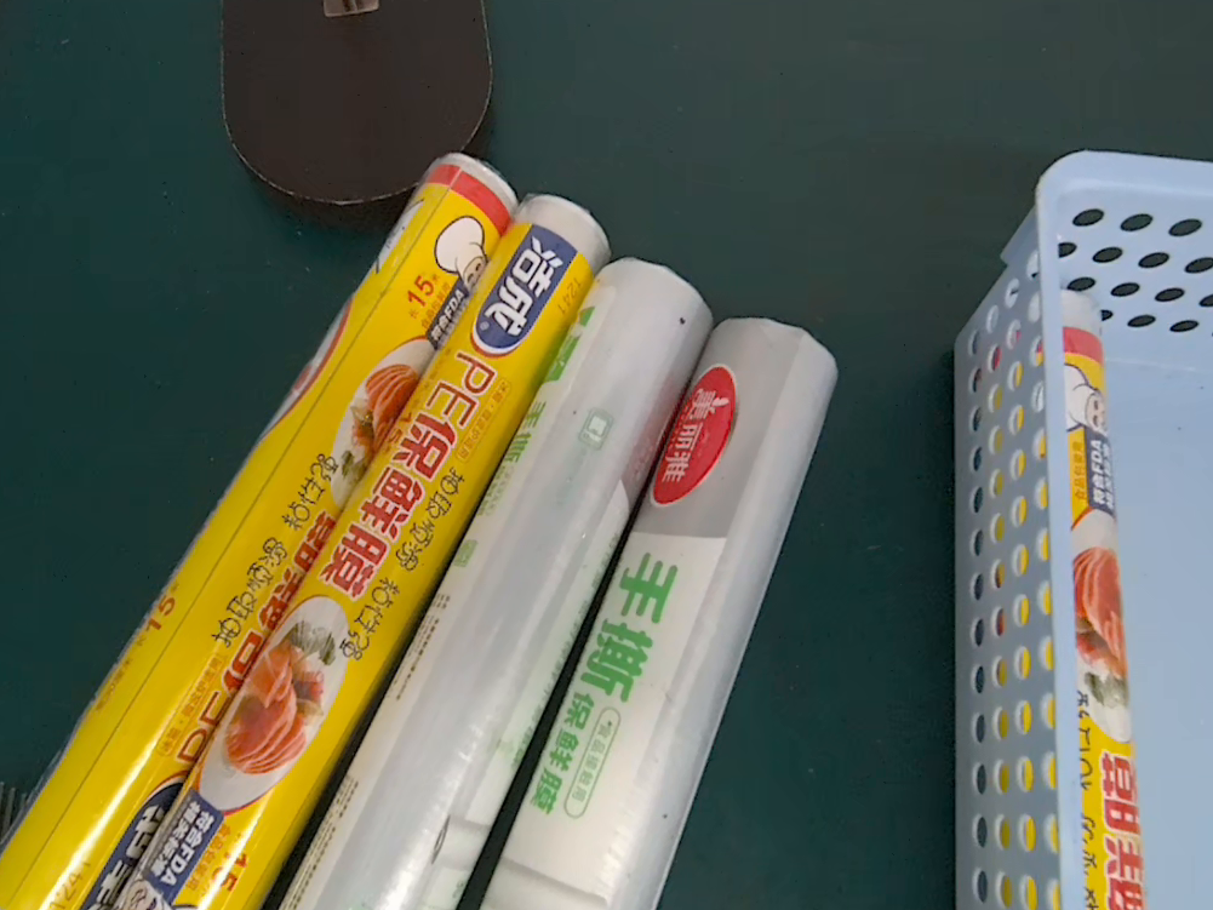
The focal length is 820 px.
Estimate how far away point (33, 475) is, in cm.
32.7
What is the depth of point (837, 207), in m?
0.349
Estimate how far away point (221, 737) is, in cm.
25.8
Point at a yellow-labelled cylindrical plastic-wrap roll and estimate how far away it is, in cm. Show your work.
Location: (338, 639)
Opposite edges: (289, 609), (391, 666)
Size in pixels = sqrt((391 - 289)^2 + (666 - 609)^2) = 117 px
True size ≈ 3.8 cm
Distance = focal length * true size / size in pixels = 820 * 3.8 / 117 = 26.6 cm
